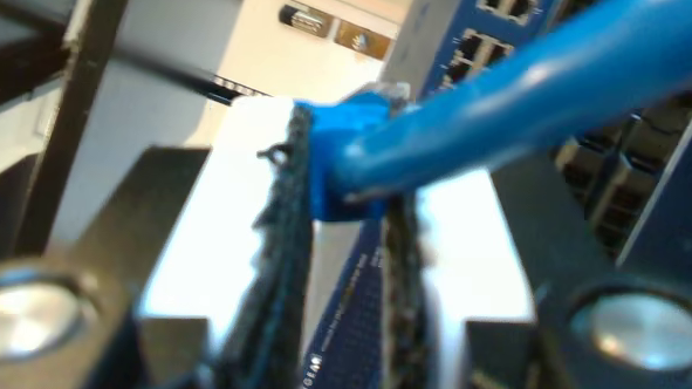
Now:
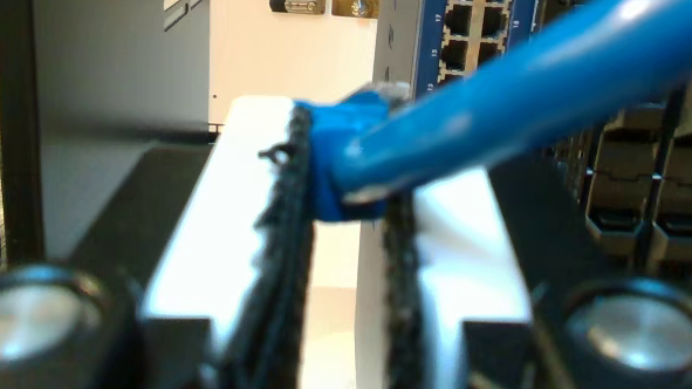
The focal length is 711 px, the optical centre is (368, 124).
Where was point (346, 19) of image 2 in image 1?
[344, 49]
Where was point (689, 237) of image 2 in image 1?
[645, 172]
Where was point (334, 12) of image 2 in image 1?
[335, 39]
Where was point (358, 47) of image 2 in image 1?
[348, 80]
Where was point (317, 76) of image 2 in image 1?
[301, 94]
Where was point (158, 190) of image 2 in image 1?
on the gripper
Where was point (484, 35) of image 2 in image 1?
out of view
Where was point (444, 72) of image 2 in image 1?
out of view
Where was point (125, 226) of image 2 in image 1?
on the gripper
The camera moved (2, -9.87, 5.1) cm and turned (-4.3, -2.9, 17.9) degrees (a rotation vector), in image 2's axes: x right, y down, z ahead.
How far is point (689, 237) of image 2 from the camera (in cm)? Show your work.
In image 1: (645, 172)
Lens distortion: small
With the camera's turn undone = (645, 172) rotated by (4.3, 2.9, -17.9) degrees = (681, 25)
Disparity in y = 25 - 237 = -212 px
Pixels from centre = 25 - 124 = -99 px
Depth = (focal length * move down - pixels from centre * move ahead) / disparity = (711 * (-9.87) - (-99) * 5.1) / (-212) = (-7017.57 - (-504.9)) / (-212) = -6512.67 / (-212) = 30.7 cm
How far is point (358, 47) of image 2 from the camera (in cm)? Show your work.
In image 1: (348, 80)
Lens distortion: small
With the camera's turn undone = (348, 80) rotated by (4.3, 2.9, -17.9) degrees = (362, 30)
Disparity in y = 30 - 47 = -17 px
Pixels from centre = 30 - 124 = -94 px
Depth = (focal length * move down - pixels from centre * move ahead) / disparity = (711 * (-9.87) - (-94) * 5.1) / (-17) = (-7017.57 - (-479.4)) / (-17) = -6538.17 / (-17) = 384.6 cm
